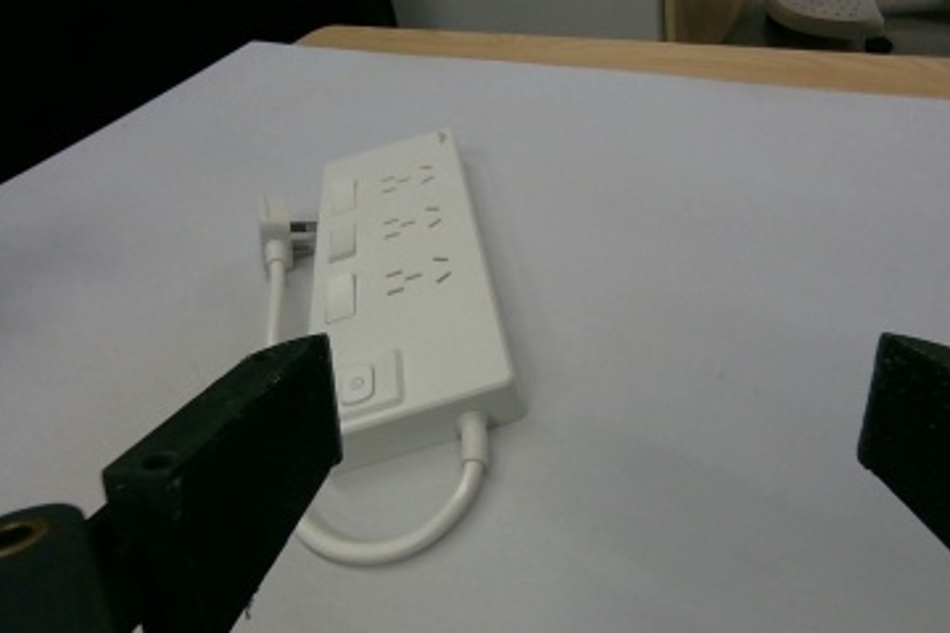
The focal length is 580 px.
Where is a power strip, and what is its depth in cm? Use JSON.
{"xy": [405, 309], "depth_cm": 25.5}
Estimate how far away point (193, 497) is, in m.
0.060
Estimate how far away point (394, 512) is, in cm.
21.7
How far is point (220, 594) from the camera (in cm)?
6.3
